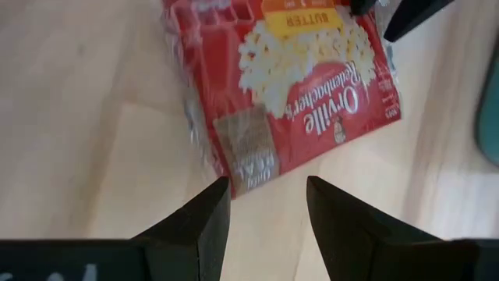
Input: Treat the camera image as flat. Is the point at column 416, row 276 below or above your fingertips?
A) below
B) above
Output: A
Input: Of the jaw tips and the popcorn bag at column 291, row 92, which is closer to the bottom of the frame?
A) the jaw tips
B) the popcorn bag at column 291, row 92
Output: A
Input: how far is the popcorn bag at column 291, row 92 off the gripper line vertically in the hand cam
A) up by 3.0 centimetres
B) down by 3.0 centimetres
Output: A
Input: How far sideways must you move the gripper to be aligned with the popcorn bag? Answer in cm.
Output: right by 1.5 centimetres
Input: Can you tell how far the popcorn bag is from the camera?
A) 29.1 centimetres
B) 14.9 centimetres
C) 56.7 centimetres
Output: B
